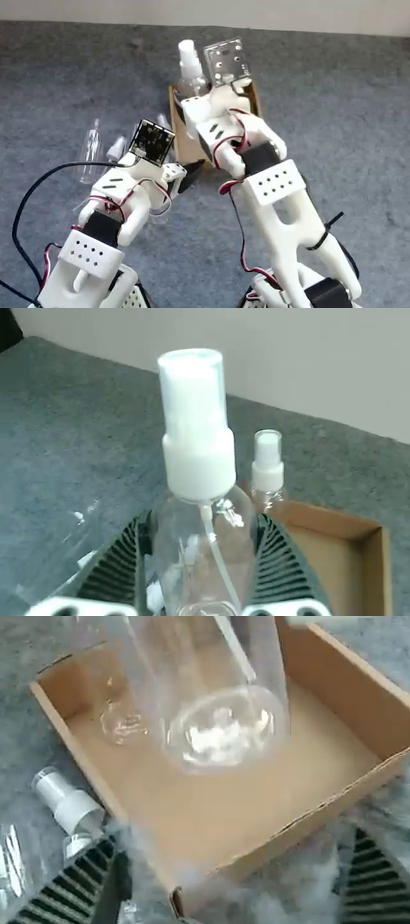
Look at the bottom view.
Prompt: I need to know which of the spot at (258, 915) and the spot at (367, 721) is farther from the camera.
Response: The spot at (367, 721).

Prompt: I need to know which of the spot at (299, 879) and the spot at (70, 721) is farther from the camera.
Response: The spot at (70, 721).

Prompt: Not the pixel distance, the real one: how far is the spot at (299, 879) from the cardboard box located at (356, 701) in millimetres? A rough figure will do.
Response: 106 mm.

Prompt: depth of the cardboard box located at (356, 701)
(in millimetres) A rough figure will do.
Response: 274 mm.

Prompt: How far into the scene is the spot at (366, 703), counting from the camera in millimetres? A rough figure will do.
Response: 268 mm.

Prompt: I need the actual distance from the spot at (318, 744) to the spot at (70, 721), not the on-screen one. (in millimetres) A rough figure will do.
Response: 153 mm.

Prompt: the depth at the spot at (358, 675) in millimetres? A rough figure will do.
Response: 263 mm.

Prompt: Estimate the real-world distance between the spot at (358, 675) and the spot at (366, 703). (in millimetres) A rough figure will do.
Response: 16 mm.

